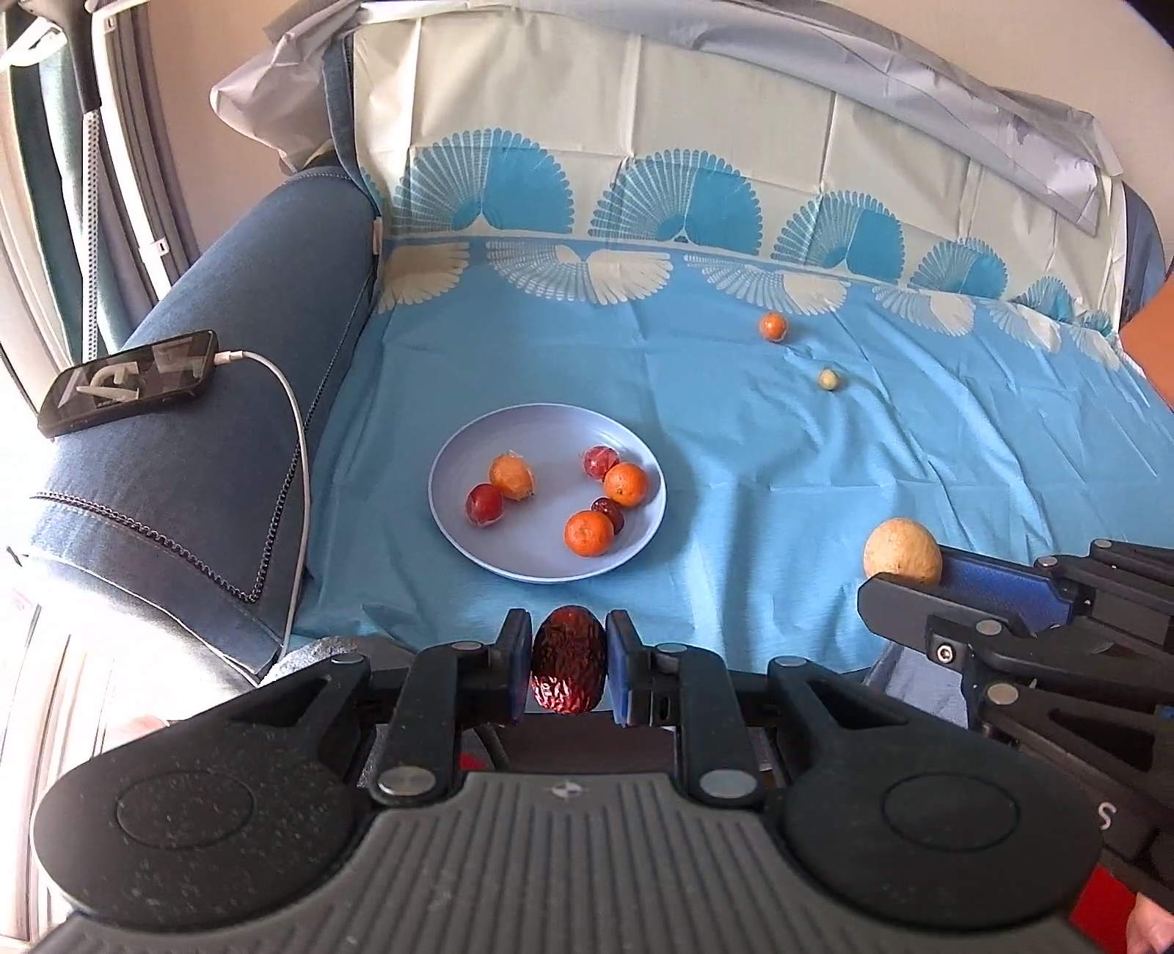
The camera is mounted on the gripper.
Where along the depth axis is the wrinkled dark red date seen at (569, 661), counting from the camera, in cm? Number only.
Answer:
12.8
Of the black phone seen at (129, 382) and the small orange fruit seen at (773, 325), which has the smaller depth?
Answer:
black phone
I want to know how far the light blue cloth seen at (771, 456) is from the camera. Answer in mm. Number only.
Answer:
519
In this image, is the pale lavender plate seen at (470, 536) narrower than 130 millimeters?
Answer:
no
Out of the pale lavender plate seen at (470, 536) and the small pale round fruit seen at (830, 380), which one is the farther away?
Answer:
small pale round fruit
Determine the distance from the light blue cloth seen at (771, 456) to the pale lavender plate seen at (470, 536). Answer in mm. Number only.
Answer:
302
